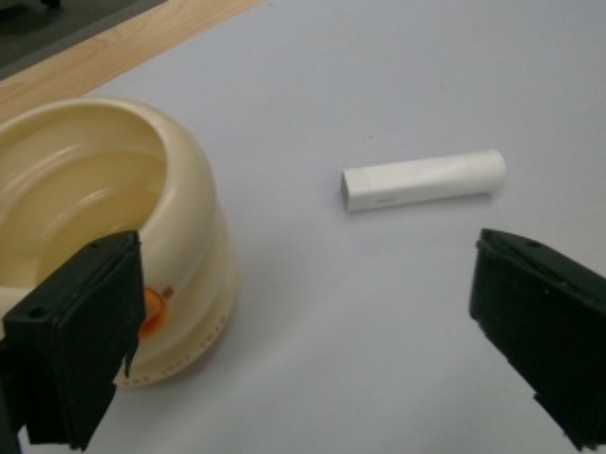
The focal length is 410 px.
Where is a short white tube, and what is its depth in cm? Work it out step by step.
Location: (423, 178)
Opposite edges: (343, 191), (507, 169)
Size in pixels = sqrt((507 - 343)^2 + (191 - 169)^2) = 165 px
Actual size ≈ 9.2 cm
Depth = focal length * actual size / size in pixels = 410 * 9.2 / 165 = 22.9 cm
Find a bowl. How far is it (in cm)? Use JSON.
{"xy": [69, 207], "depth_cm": 19.0}
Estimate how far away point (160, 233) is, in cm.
13.2
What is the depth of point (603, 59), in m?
0.299
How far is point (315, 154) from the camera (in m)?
0.269
